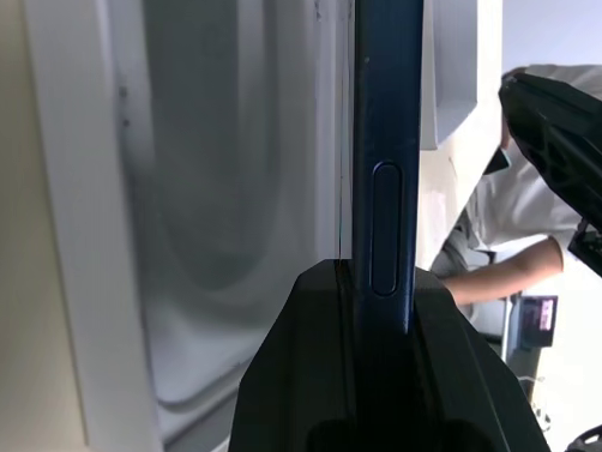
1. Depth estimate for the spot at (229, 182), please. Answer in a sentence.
The spot at (229, 182) appears at a camera distance of 0.127 m.
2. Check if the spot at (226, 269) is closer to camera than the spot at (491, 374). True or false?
false
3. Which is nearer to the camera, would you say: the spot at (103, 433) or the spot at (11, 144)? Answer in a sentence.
Looking at the spot at (103, 433) and the spot at (11, 144), the camera sits closer to the spot at (11, 144).
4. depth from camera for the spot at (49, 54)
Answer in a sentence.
Measured from the camera, the spot at (49, 54) is 0.078 m away.
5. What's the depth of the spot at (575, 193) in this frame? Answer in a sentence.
By my estimate, the spot at (575, 193) is 0.160 m from the camera.
